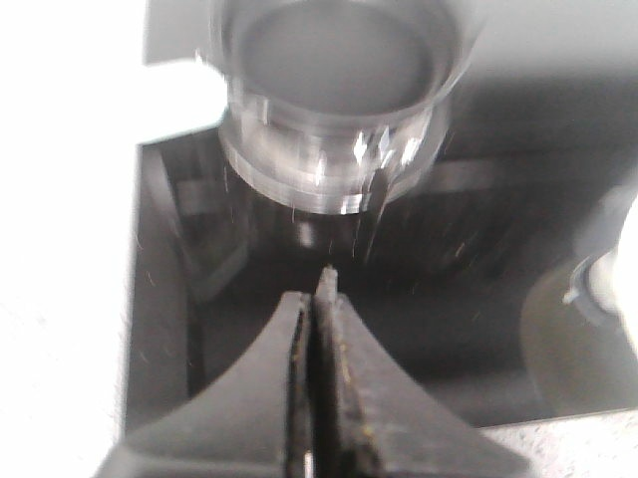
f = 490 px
Operator: What's the range from the camera to the surface at (410,96)? Give it in centimetres. No need to be exact. Don't use digits.
Robot: thirty-three centimetres
Operator: What's the range from the camera to the surface at (323,367)? Give it in centimetres. No need to be exact. Don't use digits.
Robot: nine centimetres
Operator: What's the range from the camera to the surface at (14,409)? Give it in centimetres. No need to be exact. Don't use digits.
Robot: twenty-eight centimetres
Operator: What's the range from the camera to the surface at (131,66)? Give it in centimetres. No need to be exact. Don't use digits.
Robot: forty-four centimetres
Operator: What's the range from the camera to the surface at (222,216)? Give it in centimetres. No need to be exact. Don't use digits.
Robot: thirty-six centimetres
